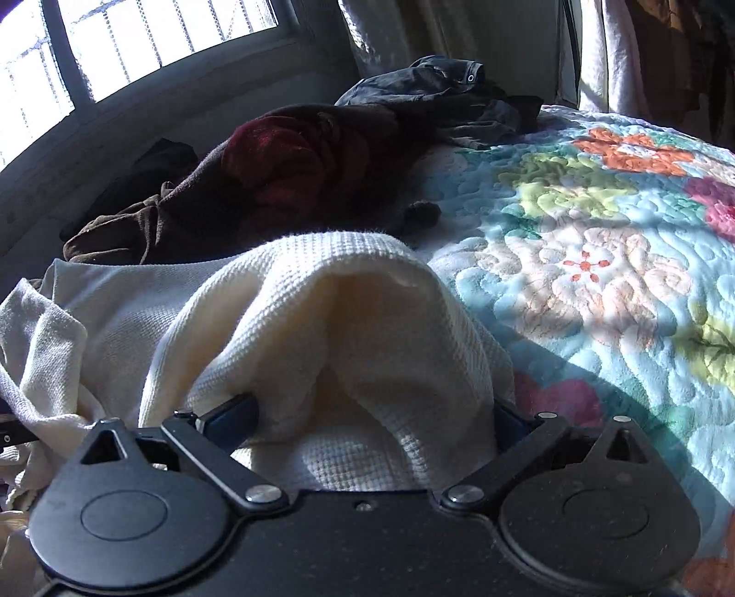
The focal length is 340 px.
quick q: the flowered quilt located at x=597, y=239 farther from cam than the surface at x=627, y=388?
yes
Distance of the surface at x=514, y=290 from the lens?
0.200 metres
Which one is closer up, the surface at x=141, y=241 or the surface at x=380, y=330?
the surface at x=380, y=330
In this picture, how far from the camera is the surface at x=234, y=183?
0.280 metres
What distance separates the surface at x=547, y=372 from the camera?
0.153 metres
